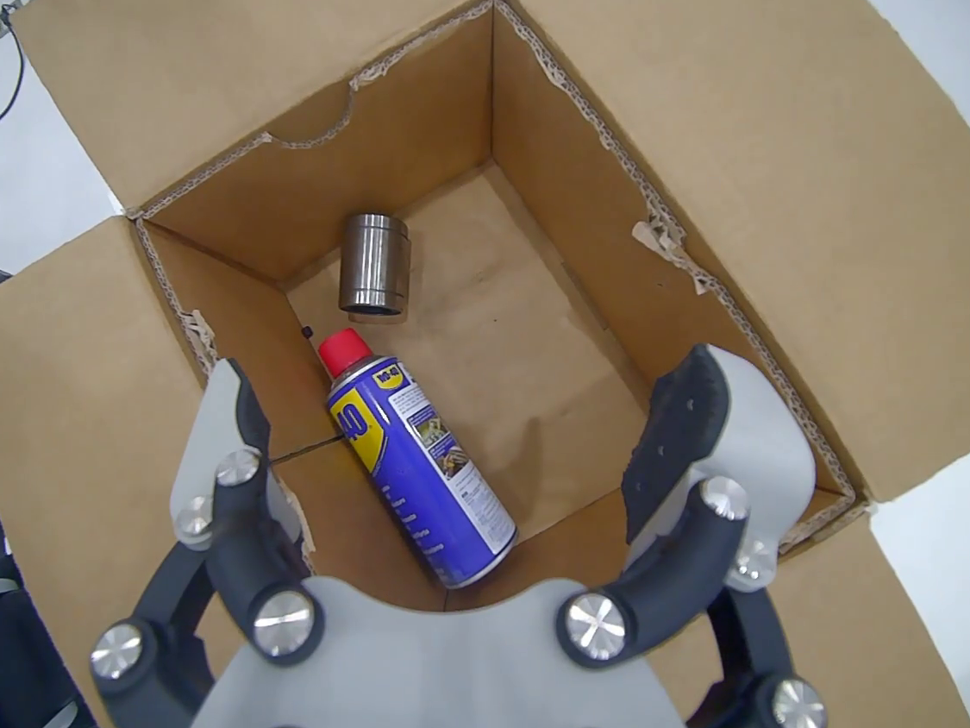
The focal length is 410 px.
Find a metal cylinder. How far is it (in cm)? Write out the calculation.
Pixel: (374, 243)
Edge pixels: (341, 262), (409, 266)
Apparent size = √((409 − 341)² + (266 − 262)²) = 68 px
Actual size ≈ 5.1 cm
Depth = focal length × actual size / apparent size = 410 × 5.1 / 68 = 30.8 cm
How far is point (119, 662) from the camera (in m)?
0.063
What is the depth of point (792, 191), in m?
0.169
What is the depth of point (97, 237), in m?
0.206
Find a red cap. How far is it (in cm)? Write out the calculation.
Pixel: (344, 348)
Edge pixels: (323, 362), (361, 338)
Apparent size = √((361 − 323)² + (362 − 338)²) = 45 px
Actual size ≈ 3.3 cm
Depth = focal length × actual size / apparent size = 410 × 3.3 / 45 = 30.1 cm
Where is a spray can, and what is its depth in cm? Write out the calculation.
Pixel: (440, 497)
Edge pixels: (329, 337), (490, 570)
Apparent size = √((490 − 329)² + (570 − 337)²) = 283 px
Actual size ≈ 19.4 cm
Depth = focal length × actual size / apparent size = 410 × 19.4 / 283 = 28.1 cm
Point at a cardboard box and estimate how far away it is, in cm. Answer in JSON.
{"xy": [677, 82], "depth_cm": 18.0}
